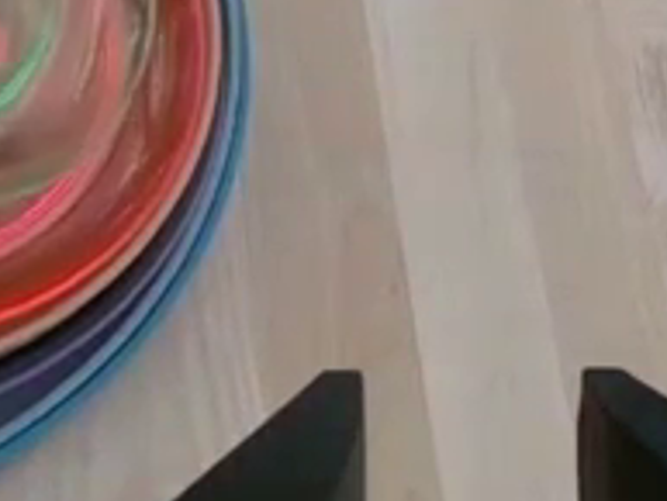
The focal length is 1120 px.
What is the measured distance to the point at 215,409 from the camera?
290mm

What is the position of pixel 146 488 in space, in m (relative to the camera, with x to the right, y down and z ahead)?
(-0.045, 0.058, 0.277)

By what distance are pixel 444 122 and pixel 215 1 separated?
9.6 centimetres

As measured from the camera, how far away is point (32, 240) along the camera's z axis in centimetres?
24.5

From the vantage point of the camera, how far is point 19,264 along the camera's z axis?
0.24 meters

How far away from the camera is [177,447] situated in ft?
0.93

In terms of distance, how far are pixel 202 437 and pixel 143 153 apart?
0.243 feet

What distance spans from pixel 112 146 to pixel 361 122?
97mm

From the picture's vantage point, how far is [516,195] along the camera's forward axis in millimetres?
349

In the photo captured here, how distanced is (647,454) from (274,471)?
1.11 inches

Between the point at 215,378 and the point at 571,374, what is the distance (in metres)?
0.11

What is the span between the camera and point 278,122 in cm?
32.5

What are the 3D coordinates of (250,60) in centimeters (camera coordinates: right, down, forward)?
(-2.4, -5.6, 32.7)

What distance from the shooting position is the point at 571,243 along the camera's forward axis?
351 millimetres

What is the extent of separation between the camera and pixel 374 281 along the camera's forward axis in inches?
12.60

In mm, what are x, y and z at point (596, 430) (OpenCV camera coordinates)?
(23, 16, 100)

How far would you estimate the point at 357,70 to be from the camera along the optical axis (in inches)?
13.48

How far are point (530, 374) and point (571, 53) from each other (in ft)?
0.38
